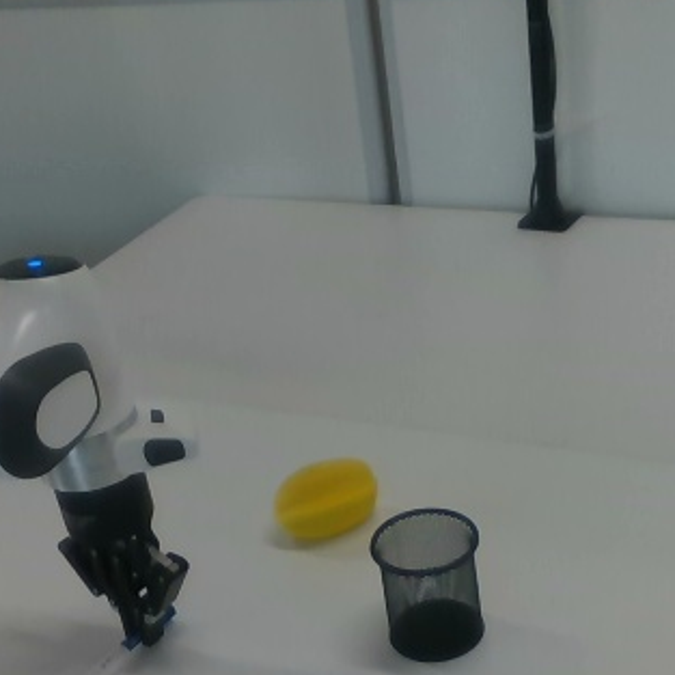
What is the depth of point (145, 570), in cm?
110.3
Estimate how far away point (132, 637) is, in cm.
116.2
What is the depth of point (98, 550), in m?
1.105
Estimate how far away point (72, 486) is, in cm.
102.9
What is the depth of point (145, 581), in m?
1.120
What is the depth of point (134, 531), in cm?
107.2
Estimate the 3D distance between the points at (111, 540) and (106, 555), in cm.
4.8
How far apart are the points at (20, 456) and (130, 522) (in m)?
0.167
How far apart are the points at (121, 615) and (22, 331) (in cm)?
31.3
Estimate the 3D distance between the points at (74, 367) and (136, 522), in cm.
17.4
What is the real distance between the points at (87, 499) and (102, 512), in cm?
1.6
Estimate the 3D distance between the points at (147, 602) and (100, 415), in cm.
19.2
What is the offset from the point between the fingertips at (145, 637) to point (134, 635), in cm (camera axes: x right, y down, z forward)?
-0.9, -0.2, -0.2
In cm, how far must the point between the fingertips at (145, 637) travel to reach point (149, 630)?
2.5
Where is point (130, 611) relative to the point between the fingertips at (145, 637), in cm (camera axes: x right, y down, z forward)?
-1.1, -2.4, -1.3
